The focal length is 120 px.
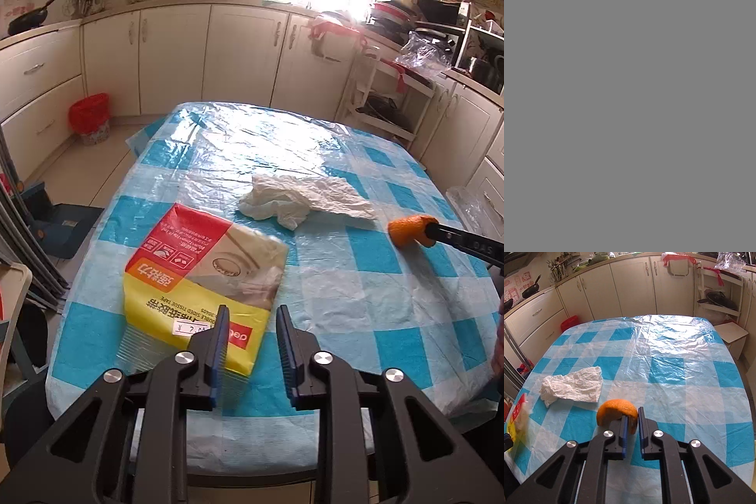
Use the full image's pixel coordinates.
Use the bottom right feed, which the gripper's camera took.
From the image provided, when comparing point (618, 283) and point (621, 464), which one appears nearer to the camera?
point (621, 464)

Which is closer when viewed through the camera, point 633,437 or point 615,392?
point 633,437

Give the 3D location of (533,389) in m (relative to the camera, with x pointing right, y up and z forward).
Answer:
(-0.237, -0.025, 0.221)

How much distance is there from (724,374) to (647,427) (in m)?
0.162

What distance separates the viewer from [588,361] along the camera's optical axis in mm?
236

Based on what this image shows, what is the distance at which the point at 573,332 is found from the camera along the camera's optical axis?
359 millimetres

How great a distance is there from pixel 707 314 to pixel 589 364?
96.0cm

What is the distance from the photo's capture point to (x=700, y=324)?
0.254 meters

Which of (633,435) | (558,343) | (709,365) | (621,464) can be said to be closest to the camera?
(621,464)

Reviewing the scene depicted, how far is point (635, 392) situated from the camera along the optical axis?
0.167 metres

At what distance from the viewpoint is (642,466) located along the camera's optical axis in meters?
0.101

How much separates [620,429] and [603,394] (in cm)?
10.0

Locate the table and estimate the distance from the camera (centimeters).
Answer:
(692, 372), 16.7 centimeters

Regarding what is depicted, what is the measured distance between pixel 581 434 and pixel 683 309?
1212 mm

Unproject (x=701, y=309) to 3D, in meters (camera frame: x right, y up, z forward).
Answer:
(0.546, 0.543, 0.691)

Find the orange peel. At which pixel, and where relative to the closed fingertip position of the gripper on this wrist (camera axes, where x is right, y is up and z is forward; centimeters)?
(617, 410), offset (-1.7, 1.0, -1.8)

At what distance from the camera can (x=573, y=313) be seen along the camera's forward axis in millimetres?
1225

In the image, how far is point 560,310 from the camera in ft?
3.704

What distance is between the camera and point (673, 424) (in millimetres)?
125

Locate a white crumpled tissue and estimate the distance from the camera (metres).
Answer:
(573, 385), 0.192 metres
